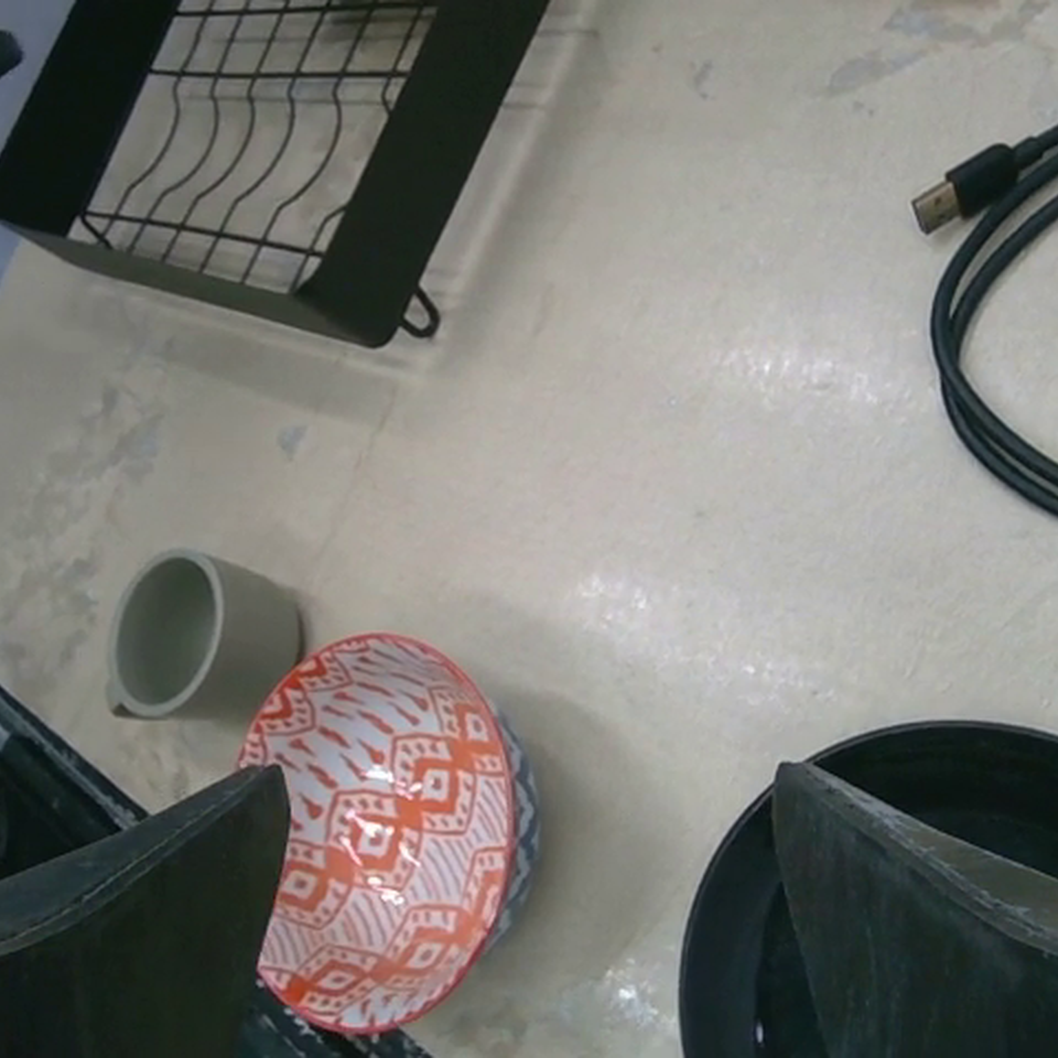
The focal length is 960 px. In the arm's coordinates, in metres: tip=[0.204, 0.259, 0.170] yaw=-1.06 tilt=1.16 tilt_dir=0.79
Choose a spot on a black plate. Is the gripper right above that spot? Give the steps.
Black plate: pixel (1030, 794)
Going straight down, the gripper lands at: (827, 824)
Error right in the picture ~ 0.056 m
Error up in the picture ~ 0.004 m
Picture right, in the arm's axes = (cos(yaw), sin(yaw)) = (cos(-1.06), sin(-1.06)) = (0.489, -0.872)
Picture up, in the arm's axes = (-sin(yaw), cos(yaw)) = (0.872, 0.489)
Move = error right * picture right + error up * picture up = 0.056 * (0.489, -0.872) + 0.004 * (0.872, 0.489) = (0.031, -0.047) m
New position = tip + move = (0.204, 0.259) + (0.031, -0.047) = (0.235, 0.212) m
Length of the move = sqrt(0.031**2 + (-0.047)**2) = 0.056 m
Lined up (within 0.02 m)? 0.056 >= 0.02, so no
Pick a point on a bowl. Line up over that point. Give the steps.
Bowl: pixel (393, 748)
Going straight down, the gripper lands at: (827, 824)
Error right in the picture ~ -0.148 m
Error up in the picture ~ 0.032 m
Picture right, in the arm's axes = (cos(yaw), sin(yaw)) = (cos(-1.06), sin(-1.06)) = (0.489, -0.872)
Picture up, in the arm's axes = (-sin(yaw), cos(yaw)) = (0.872, 0.489)
Move = error right * picture right + error up * picture up = -0.148 * (0.489, -0.872) + 0.032 * (0.872, 0.489) = (-0.044, 0.145) m
New position = tip + move = (0.204, 0.259) + (-0.044, 0.145) = (0.160, 0.404) m
Length of the move = sqrt((-0.044)**2 + 0.145**2) = 0.152 m
Lined up to begin with (within 0.02 m)? 0.152 >= 0.02, so no
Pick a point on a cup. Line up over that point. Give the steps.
Cup: pixel (186, 629)
Going straight down, the gripper lands at: (827, 824)
Error right in the picture ~ -0.251 m
Error up in the picture ~ 0.087 m
Picture right, in the arm's axes = (cos(yaw), sin(yaw)) = (cos(-1.06), sin(-1.06)) = (0.489, -0.872)
Picture up, in the arm's axes = (-sin(yaw), cos(yaw)) = (0.872, 0.489)
Move = error right * picture right + error up * picture up = -0.251 * (0.489, -0.872) + 0.087 * (0.872, 0.489) = (-0.047, 0.261) m
New position = tip + move = (0.204, 0.259) + (-0.047, 0.261) = (0.157, 0.520) m
Length of the move = sqrt((-0.047)**2 + 0.261**2) = 0.265 m
Lined up to begin with (within 0.02 m)? 0.265 >= 0.02, so no
